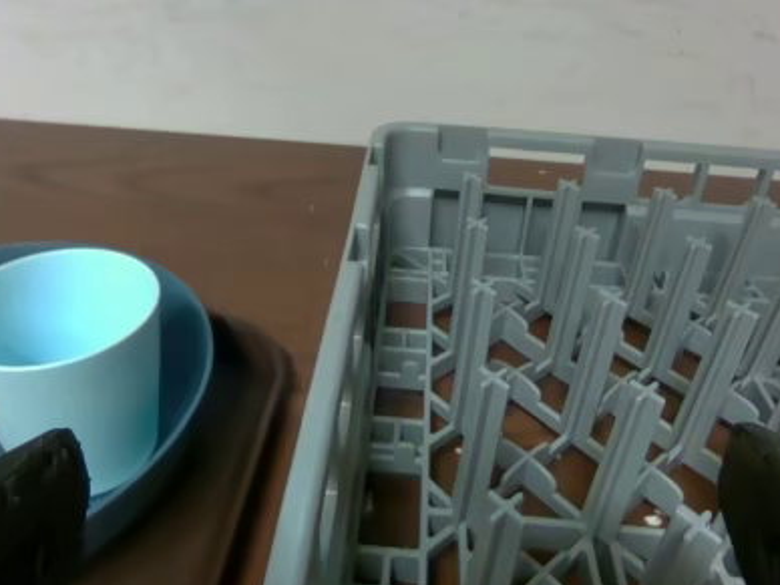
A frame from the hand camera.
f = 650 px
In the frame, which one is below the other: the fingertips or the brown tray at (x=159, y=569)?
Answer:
the brown tray at (x=159, y=569)
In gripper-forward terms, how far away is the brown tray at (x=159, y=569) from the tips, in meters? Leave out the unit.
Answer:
0.100
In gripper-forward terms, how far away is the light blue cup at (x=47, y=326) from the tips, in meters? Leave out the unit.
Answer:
0.166
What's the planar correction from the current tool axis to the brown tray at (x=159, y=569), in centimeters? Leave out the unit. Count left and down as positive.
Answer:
[8.7, 14.3]
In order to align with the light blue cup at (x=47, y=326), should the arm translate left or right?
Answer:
left
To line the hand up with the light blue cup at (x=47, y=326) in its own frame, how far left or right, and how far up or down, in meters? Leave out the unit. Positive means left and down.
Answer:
[0.147, 0.076]
